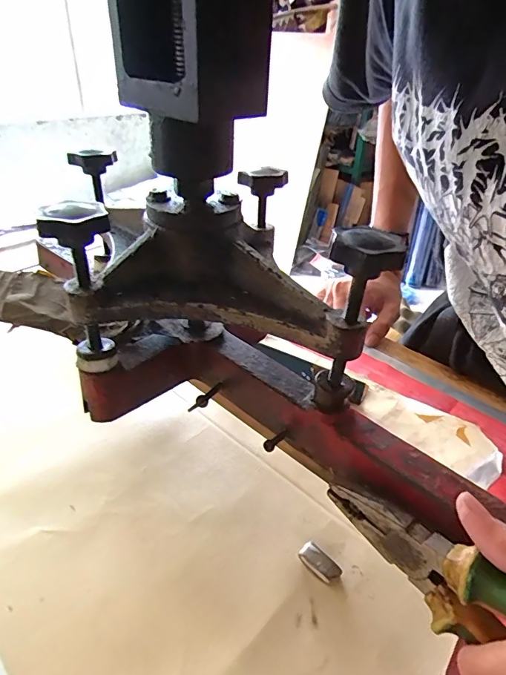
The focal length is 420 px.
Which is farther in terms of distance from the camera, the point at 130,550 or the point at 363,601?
the point at 130,550

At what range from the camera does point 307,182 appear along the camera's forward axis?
2.276 metres

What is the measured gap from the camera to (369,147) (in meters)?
2.638

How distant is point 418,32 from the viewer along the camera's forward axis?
21.7 centimetres

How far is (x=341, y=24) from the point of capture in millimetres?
328

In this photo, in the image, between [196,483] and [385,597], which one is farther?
[196,483]

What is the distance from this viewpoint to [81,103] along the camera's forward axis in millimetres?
269

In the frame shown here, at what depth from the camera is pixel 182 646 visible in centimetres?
23.3

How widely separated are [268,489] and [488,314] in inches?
8.29

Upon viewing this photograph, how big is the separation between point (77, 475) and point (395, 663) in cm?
24.0

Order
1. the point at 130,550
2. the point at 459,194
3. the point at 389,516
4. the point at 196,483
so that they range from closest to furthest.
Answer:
1. the point at 389,516
2. the point at 459,194
3. the point at 130,550
4. the point at 196,483

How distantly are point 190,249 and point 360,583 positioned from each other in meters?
0.229

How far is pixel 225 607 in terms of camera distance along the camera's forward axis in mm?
249

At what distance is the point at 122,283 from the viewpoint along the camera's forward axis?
0.245m

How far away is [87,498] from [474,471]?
0.296m

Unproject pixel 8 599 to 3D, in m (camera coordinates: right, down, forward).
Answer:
(-0.144, 0.154, 0.248)

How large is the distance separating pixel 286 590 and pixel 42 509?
0.579 feet

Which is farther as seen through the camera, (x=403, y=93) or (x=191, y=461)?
(x=191, y=461)

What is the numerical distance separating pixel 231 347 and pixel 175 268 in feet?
0.238

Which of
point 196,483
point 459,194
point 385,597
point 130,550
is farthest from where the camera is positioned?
point 196,483

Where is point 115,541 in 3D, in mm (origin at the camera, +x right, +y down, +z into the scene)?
(-92, 137, 282)

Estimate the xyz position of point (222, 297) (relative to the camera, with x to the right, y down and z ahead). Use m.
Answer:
(-0.019, -0.024, 0.256)

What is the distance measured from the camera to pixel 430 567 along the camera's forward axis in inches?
7.63
